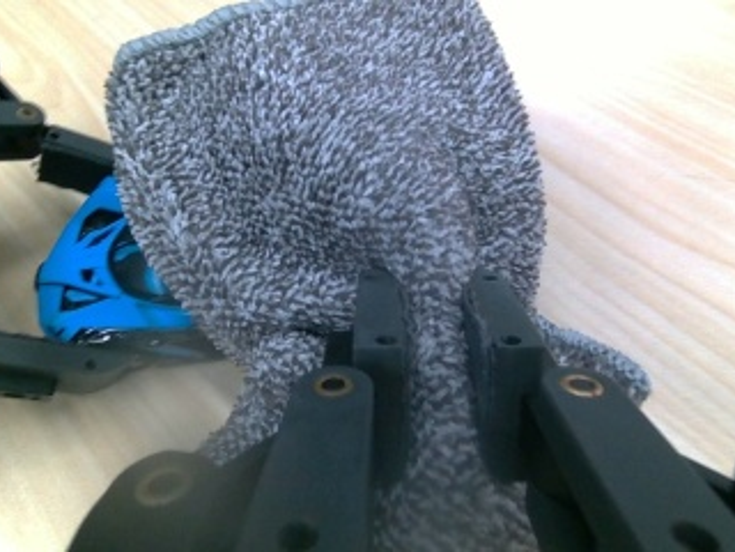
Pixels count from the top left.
Prompt: How far back from the lens is the surface at (584, 189)?
Response: I'd estimate 0.176 m.

Prompt: Compute the depth of the surface at (279, 313) in camera coordinates.
Response: Around 0.099 m.

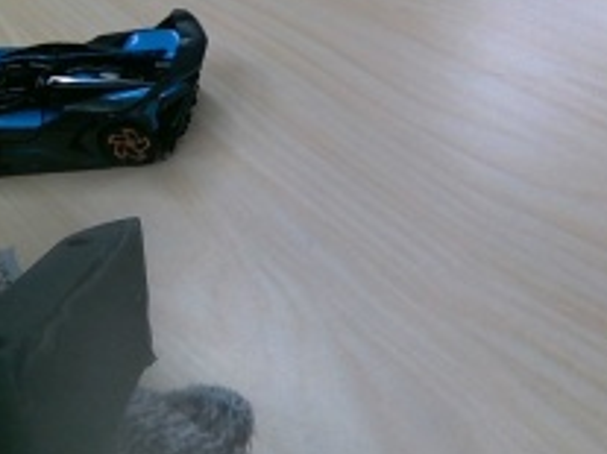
Prompt: How far back from the lens is the surface at (491, 139)?
Response: I'd estimate 0.254 m.

Prompt: Compute the depth of the surface at (526, 300) in camera coordinates.
Response: Around 0.200 m.

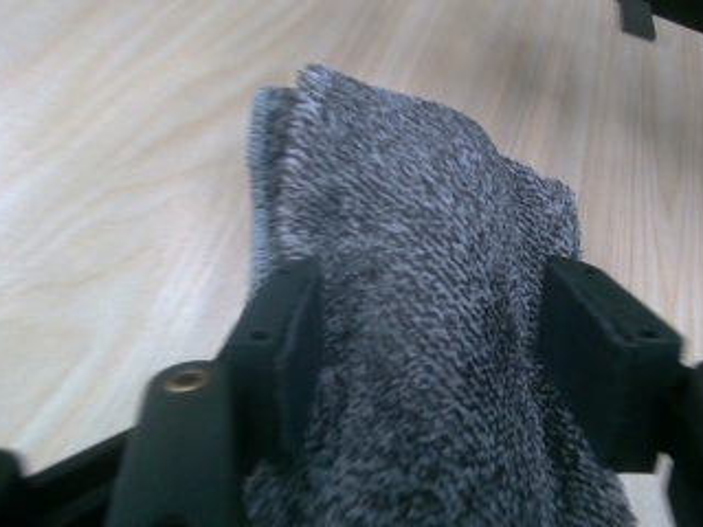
Prompt: How far back from the lens is the surface at (609, 383)?
Response: I'd estimate 0.066 m.

Prompt: Compute the depth of the surface at (655, 387) in camera coordinates.
Response: Around 0.064 m.

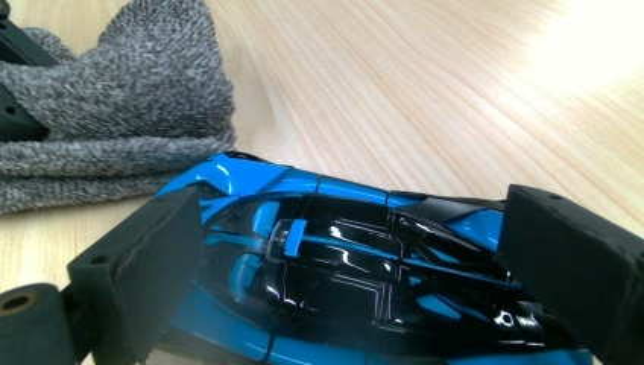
Prompt: How far back from the lens is the surface at (520, 125)?
Response: I'd estimate 0.167 m.

Prompt: Compute the depth of the surface at (407, 330) in camera coordinates.
Response: Around 0.083 m.

